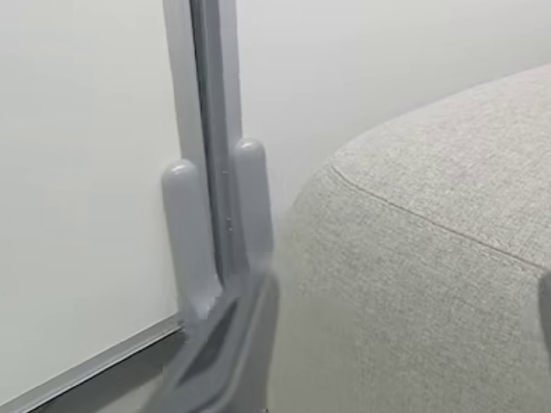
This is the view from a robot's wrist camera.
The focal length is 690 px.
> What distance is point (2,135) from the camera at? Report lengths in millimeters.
Approximately 566 mm
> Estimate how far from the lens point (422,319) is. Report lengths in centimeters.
Approximately 35.2 cm
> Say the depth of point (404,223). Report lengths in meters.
Approximately 0.374 m
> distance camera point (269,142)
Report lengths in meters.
Approximately 0.755 m
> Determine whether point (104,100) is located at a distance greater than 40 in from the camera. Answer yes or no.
No
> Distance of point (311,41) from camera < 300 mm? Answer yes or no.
No
